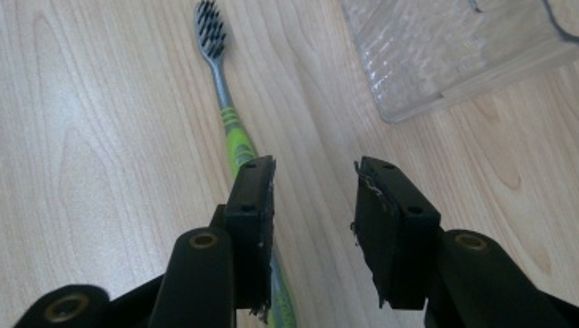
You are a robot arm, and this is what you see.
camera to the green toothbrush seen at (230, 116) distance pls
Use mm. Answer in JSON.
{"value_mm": 170}
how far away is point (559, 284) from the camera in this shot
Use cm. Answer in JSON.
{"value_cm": 19.9}
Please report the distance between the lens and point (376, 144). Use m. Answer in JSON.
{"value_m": 0.191}
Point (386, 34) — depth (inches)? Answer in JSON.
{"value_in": 6.5}
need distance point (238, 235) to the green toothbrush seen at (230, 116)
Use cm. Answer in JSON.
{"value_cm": 10.2}
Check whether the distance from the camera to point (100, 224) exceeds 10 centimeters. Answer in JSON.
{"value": true}
